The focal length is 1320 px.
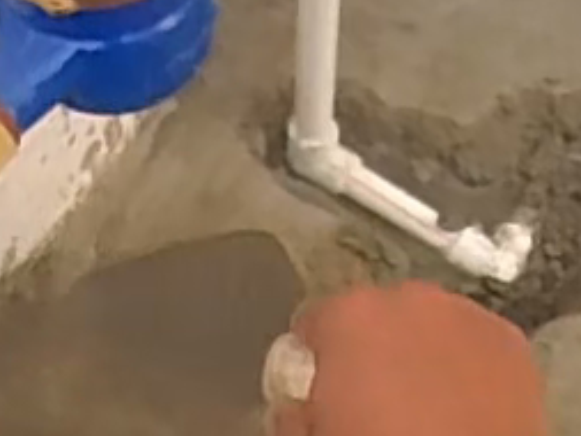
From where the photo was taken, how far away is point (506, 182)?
76.3 centimetres

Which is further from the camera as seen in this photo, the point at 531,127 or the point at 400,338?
the point at 531,127

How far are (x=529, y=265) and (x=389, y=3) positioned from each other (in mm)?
184

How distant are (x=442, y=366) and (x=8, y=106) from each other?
169 millimetres

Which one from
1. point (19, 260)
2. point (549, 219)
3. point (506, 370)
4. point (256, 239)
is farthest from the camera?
point (549, 219)

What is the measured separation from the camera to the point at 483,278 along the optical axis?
0.731 metres

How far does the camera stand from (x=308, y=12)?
670 mm

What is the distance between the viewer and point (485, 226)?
0.764 metres

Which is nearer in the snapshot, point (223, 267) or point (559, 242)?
point (223, 267)

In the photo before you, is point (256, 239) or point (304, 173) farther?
point (304, 173)

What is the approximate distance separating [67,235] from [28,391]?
92 millimetres

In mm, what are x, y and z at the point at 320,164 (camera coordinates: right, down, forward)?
(17, -31, 759)

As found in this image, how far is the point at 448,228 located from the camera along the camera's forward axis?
0.739 meters

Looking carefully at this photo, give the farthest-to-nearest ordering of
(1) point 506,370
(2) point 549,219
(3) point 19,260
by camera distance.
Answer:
(2) point 549,219
(3) point 19,260
(1) point 506,370

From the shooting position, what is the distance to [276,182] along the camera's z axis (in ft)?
2.403

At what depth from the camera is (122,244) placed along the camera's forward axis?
0.719m

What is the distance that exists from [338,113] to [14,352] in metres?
0.232

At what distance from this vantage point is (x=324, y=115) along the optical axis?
0.732 m

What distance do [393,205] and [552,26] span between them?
0.152 m

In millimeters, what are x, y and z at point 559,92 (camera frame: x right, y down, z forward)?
(157, -73, 764)

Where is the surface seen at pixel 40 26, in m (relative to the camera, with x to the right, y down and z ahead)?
(-0.084, -0.065, 0.447)

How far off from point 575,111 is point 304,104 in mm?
161

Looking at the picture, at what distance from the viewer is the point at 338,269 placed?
69.9 cm
